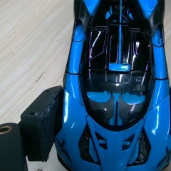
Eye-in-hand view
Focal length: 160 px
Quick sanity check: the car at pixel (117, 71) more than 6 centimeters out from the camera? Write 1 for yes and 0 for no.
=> 1
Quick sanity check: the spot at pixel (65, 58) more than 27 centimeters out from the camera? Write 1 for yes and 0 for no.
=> 0
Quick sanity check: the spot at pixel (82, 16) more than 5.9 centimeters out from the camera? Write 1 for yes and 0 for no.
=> 1
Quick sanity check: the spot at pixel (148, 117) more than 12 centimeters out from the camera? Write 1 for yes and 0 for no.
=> 0
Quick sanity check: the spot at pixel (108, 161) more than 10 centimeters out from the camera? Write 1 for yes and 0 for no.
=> 0
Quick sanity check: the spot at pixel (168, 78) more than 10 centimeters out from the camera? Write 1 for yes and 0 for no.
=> 0
